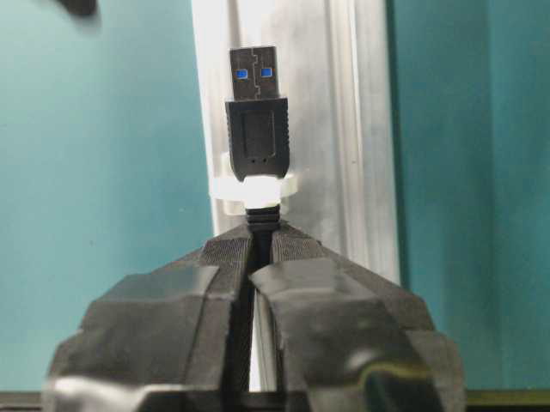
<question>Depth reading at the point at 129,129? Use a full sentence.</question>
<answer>The distance between the camera and the point at 129,129 comes out to 7.9 in.</answer>
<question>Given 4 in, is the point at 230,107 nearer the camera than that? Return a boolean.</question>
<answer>false</answer>
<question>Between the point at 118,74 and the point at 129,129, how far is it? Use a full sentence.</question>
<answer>Taking depth into account, the point at 129,129 and the point at 118,74 are 0.8 in apart.</answer>
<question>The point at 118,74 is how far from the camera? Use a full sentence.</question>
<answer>From where the picture was taken, the point at 118,74 is about 7.8 in away.</answer>
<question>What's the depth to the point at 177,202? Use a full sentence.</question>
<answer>The distance between the lens and the point at 177,202 is 8.0 in.</answer>
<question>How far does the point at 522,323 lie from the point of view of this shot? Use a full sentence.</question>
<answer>In this image, the depth of the point at 522,323 is roughly 8.3 in.</answer>
